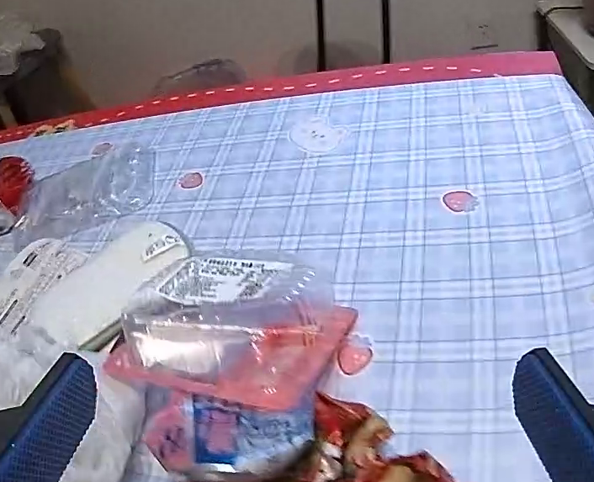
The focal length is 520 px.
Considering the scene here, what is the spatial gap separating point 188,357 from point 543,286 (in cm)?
24.6

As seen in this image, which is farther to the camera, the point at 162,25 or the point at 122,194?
the point at 162,25

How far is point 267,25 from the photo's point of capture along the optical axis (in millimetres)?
1365

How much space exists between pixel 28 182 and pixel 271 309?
1.357 feet

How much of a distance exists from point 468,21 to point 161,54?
90.6cm

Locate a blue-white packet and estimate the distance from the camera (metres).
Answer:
(232, 429), 0.253 metres

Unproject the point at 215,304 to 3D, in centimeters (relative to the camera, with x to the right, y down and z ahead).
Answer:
(-5.0, 4.0, 32.0)

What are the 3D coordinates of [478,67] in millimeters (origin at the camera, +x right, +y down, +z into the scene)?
(206, -194, 541)

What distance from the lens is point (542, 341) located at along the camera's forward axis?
1.022 feet

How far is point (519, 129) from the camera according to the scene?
453mm

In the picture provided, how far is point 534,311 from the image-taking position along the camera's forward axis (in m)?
0.329

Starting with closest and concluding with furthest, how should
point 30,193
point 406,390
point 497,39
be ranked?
1. point 406,390
2. point 30,193
3. point 497,39

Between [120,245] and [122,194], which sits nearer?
[120,245]

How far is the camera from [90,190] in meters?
0.576

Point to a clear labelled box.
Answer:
(232, 320)

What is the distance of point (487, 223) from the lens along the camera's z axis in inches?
15.45

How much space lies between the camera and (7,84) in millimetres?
1174

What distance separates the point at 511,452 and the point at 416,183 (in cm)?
24.8

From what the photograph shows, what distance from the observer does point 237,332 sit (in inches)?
12.70
